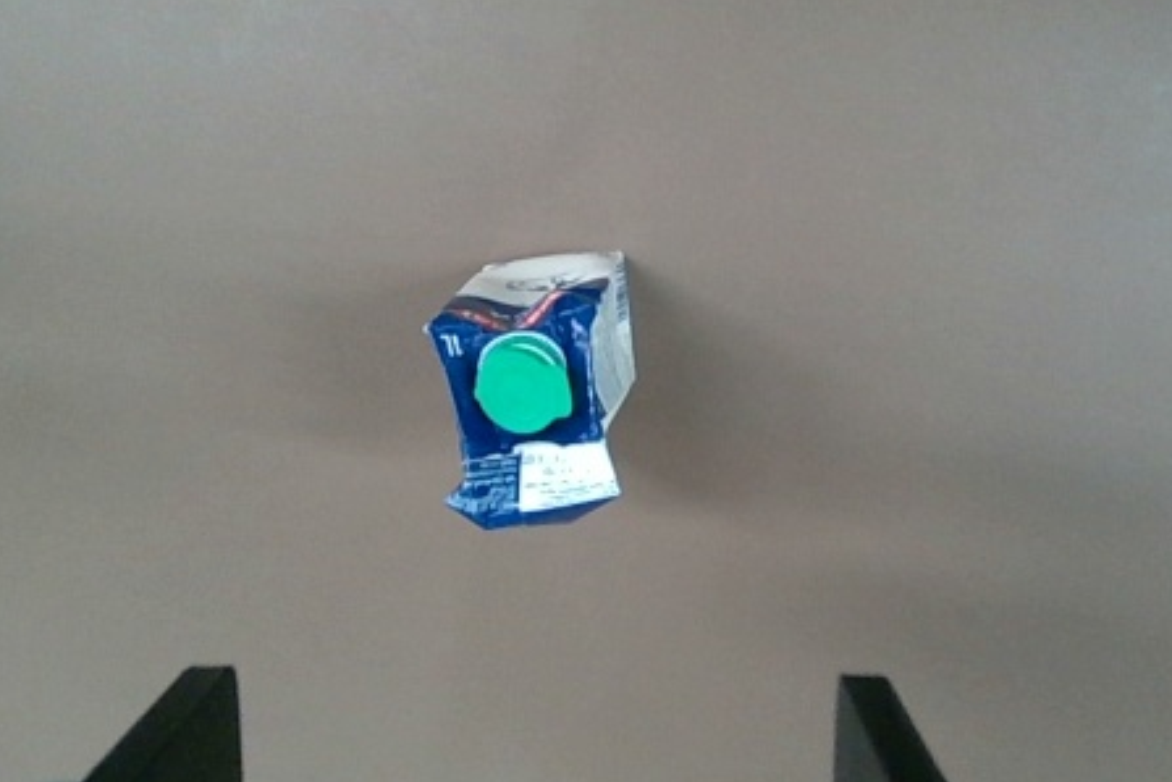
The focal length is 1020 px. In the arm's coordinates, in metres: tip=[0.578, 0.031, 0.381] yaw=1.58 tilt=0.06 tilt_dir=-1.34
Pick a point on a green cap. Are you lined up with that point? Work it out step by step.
Green cap: at (523, 389)
Spot straight below the gripper: (614, 423)
Error right in the image ≈ -0.029 m
Error up in the image ≈ 0.016 m
Image right, in the arm's axes = (cos(yaw), sin(yaw)) = (cos(1.58), sin(1.58)) = (-0.009, 1.000)
Image up, in the arm's axes = (-sin(yaw), cos(yaw)) = (-1.000, -0.009)
Move = error right × image right + error up × image up = -0.029 × (-0.009, 1.000) + 0.016 × (-1.000, -0.009) = (-0.016, -0.029) m
New position = tip + move = (0.578, 0.031) + (-0.016, -0.029) = (0.562, 0.002) m
Length of the move = √((-0.016)² + (-0.029)²) = 0.033 m
Lined up (within 0.02 m)? 0.033 ≥ 0.02, so no
